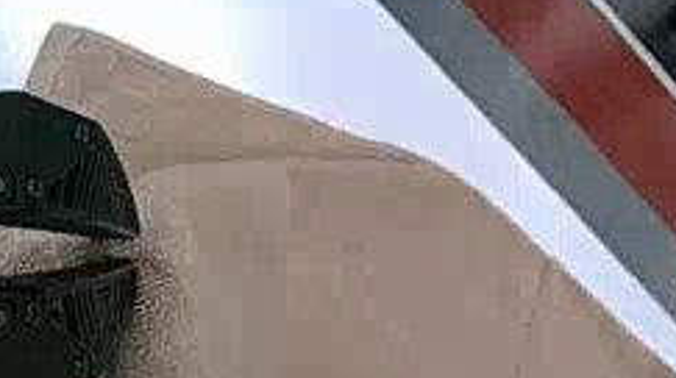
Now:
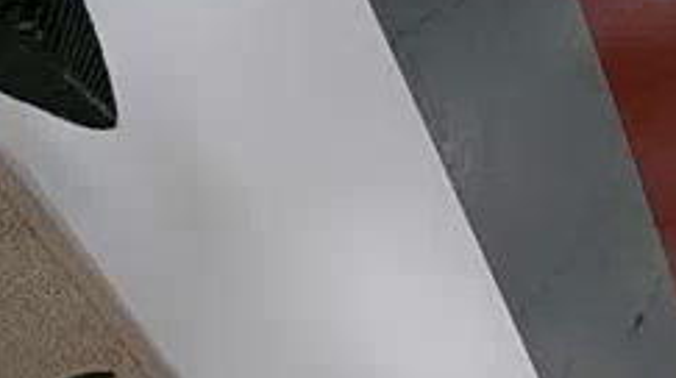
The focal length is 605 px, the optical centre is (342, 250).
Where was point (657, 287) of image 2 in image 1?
out of view
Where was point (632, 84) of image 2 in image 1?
[588, 108]
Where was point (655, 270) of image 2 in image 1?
out of view
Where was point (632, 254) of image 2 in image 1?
[651, 248]
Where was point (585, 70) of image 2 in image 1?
[543, 108]
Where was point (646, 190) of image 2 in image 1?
[639, 190]
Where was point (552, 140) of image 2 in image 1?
[538, 170]
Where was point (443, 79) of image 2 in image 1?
hidden
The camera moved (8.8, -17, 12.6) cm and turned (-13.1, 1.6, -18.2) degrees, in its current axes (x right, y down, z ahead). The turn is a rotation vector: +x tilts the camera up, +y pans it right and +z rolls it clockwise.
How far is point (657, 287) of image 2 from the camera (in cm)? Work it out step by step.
Same point in image 1: out of view, so can't triangulate
Depth by eye ≈ 217.3 cm
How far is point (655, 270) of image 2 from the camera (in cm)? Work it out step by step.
Same point in image 1: out of view, so can't triangulate
Depth by eye ≈ 216.6 cm
